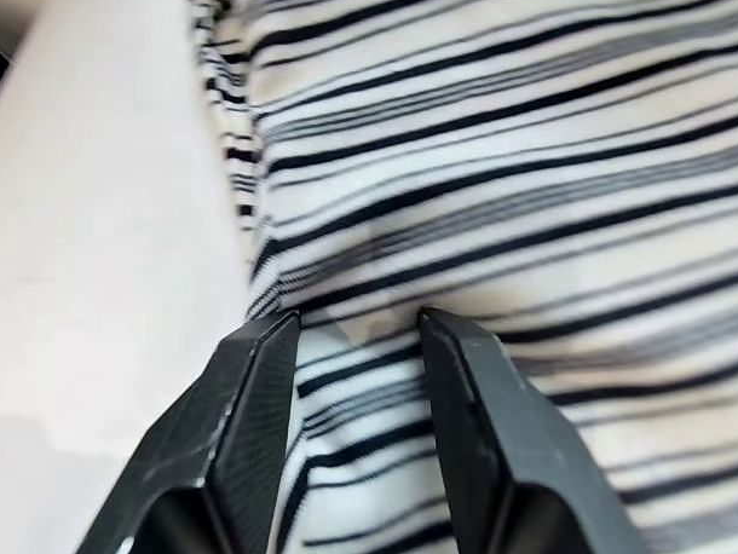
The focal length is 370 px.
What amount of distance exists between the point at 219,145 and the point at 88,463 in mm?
99

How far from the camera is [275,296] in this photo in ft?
0.331

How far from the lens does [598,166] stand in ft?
0.318

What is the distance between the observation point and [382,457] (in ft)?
0.290

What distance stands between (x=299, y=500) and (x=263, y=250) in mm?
65

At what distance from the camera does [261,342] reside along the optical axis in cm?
7.2

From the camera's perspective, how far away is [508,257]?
0.303ft

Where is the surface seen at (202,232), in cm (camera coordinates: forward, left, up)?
(11.1, 5.0, 1.3)

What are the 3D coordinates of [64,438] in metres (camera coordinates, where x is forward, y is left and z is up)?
(0.100, 0.086, -0.046)

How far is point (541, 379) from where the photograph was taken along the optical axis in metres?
0.089

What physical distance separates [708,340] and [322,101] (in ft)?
0.376

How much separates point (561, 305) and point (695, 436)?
39mm

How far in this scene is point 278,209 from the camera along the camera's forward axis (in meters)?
0.103

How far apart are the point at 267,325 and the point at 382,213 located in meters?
0.041

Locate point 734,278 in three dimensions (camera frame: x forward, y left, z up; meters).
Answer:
(0.087, -0.087, 0.000)

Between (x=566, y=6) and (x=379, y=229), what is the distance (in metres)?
0.081

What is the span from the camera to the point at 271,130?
0.111 metres

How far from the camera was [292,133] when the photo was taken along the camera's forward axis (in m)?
0.108
